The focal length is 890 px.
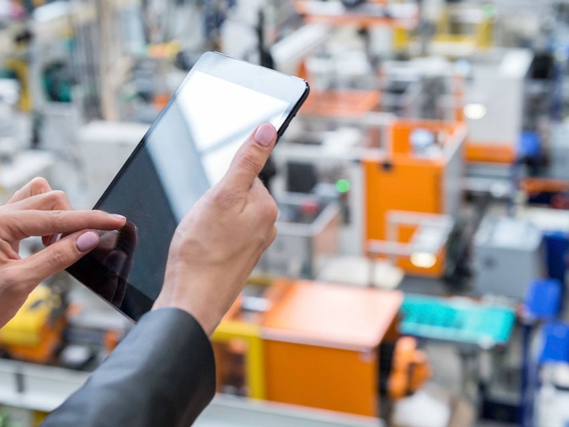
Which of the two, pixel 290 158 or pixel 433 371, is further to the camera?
pixel 290 158

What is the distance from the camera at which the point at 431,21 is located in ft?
48.5

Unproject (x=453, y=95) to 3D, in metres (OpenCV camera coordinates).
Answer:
(2.23, -1.56, 11.73)

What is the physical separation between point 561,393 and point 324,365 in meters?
1.72

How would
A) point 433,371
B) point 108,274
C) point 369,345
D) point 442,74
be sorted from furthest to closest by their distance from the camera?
1. point 442,74
2. point 433,371
3. point 369,345
4. point 108,274

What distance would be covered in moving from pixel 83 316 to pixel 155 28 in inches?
248

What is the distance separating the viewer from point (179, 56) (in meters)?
8.66

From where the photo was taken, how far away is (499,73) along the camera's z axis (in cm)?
1129

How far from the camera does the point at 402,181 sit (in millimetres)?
9142

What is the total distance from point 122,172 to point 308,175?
816cm

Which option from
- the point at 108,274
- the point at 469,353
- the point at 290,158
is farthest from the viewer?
the point at 290,158

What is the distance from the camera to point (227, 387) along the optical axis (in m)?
5.80

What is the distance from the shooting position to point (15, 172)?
358 inches

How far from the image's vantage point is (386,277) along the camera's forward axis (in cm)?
760

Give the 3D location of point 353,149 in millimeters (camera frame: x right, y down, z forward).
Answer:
(748, -687, 9568)

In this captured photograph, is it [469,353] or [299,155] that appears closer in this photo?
[469,353]

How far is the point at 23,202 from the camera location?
1.20 m

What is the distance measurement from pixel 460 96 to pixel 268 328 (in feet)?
23.0

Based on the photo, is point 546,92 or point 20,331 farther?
point 546,92

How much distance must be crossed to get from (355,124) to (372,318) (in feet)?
16.7

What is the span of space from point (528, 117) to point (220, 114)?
11537 mm

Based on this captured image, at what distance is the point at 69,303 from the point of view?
273 inches

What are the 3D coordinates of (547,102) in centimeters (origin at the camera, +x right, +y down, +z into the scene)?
(361, -152, 1218)
